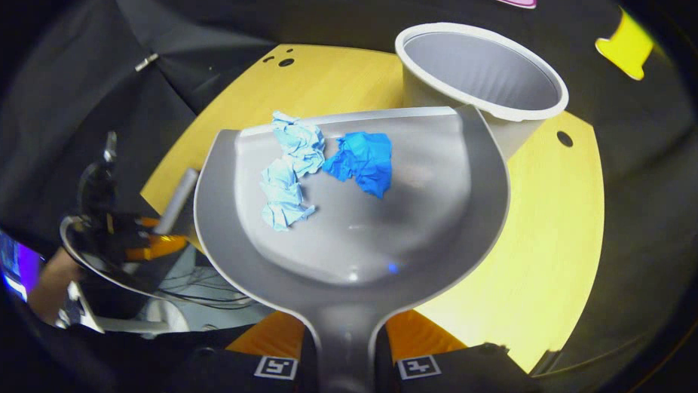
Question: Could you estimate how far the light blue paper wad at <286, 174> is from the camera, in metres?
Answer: 0.16 metres from the camera.

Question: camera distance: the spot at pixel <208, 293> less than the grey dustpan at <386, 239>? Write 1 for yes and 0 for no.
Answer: 0

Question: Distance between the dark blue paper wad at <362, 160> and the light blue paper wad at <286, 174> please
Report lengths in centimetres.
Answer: I get 5 centimetres.

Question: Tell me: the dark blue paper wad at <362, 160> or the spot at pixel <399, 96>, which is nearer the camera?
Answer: The dark blue paper wad at <362, 160> is in front.

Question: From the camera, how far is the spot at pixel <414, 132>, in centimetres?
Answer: It's roughly 16 centimetres from the lens.

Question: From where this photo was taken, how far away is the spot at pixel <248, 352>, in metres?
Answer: Approximately 0.07 metres.

